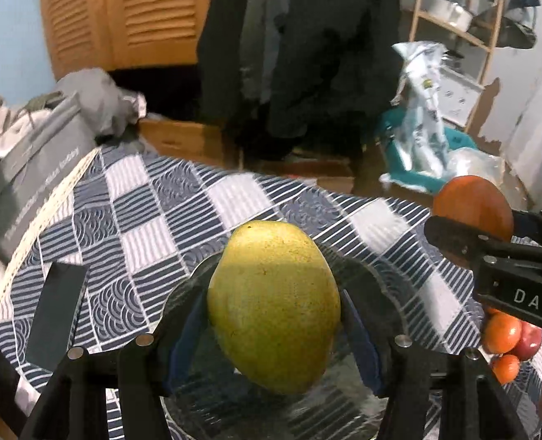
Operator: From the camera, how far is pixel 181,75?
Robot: In this image, the depth of pixel 181,75 is roughly 72 centimeters.
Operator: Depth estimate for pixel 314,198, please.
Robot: Measured from the camera, pixel 314,198 is 36 centimeters away.
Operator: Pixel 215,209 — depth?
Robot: The camera is separated from pixel 215,209 by 35 centimeters.
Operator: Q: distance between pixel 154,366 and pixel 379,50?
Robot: distance from pixel 154,366 to pixel 379,50 is roughly 63 centimeters
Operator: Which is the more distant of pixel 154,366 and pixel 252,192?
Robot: Between pixel 154,366 and pixel 252,192, the object deeper in the scene is pixel 252,192.
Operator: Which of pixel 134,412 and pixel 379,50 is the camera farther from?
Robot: Of pixel 134,412 and pixel 379,50, the one with the larger depth is pixel 379,50.
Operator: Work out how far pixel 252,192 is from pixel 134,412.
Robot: The distance from pixel 252,192 to pixel 134,412 is 33 centimeters.
